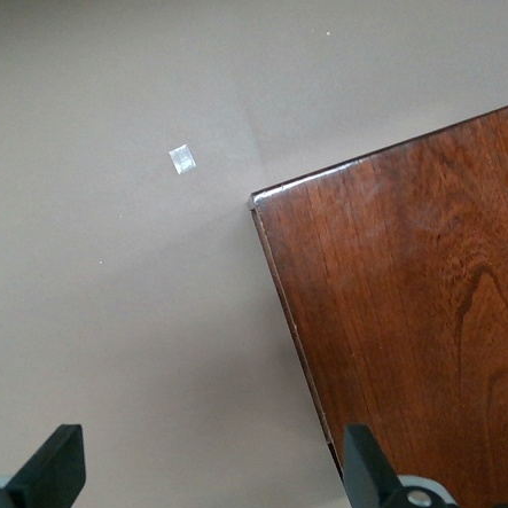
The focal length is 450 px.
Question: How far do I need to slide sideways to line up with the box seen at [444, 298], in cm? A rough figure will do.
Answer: right 18

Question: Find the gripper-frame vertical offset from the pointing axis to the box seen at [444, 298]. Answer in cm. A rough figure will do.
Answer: up 3

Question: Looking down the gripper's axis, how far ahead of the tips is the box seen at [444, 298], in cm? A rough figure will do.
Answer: 20

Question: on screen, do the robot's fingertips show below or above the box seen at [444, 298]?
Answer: below

